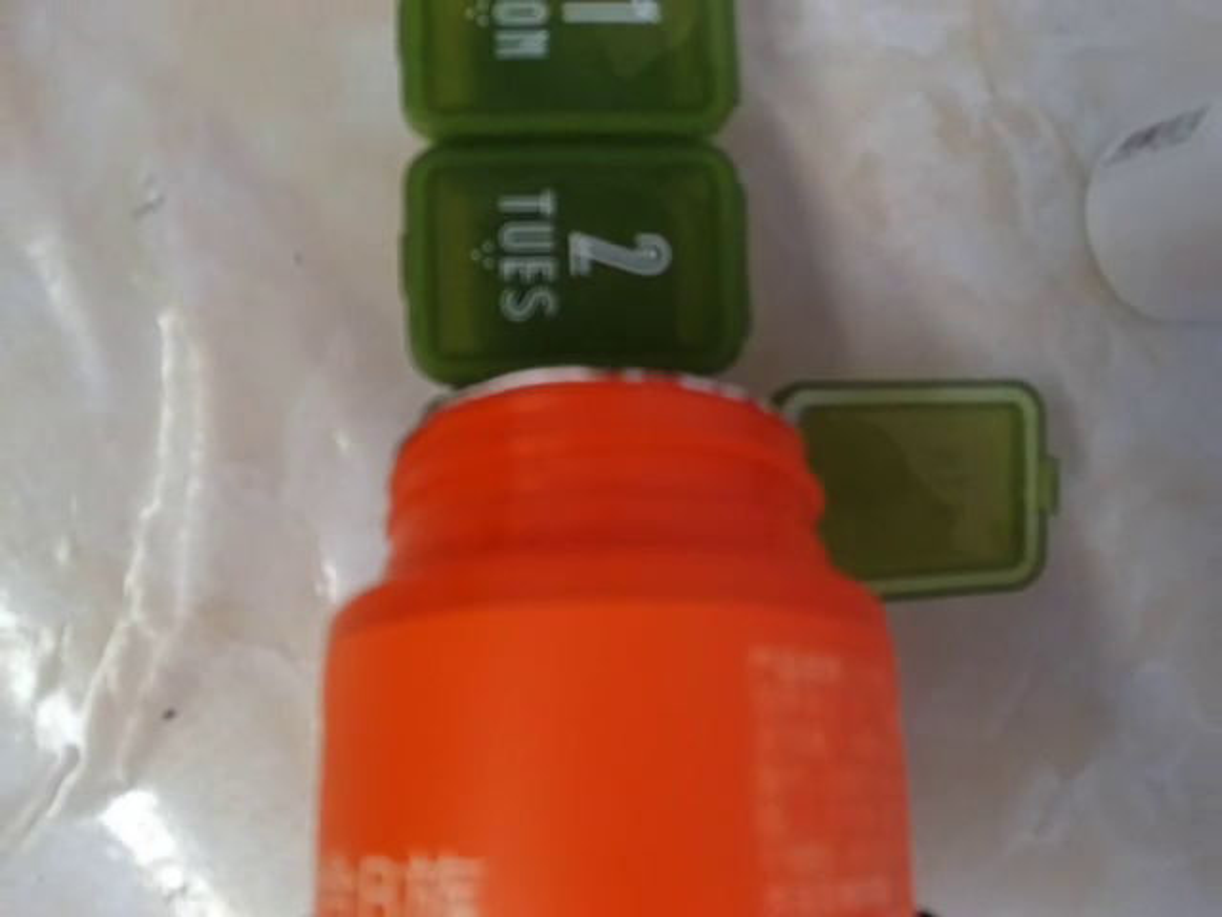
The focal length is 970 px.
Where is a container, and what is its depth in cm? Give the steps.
Location: (575, 258)
Edge pixels: (403, 266), (745, 255)
Size in the image = √((745 − 403)² + (266 − 255)²) = 342 px
True size ≈ 4.1 cm
Depth = focal length × true size ÷ size in the image = 970 × 4.1 ÷ 342 = 11.6 cm
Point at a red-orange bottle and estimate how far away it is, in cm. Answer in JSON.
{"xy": [611, 650], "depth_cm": 6.3}
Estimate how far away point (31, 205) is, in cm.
12.7
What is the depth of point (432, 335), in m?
0.112
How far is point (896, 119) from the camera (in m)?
0.141
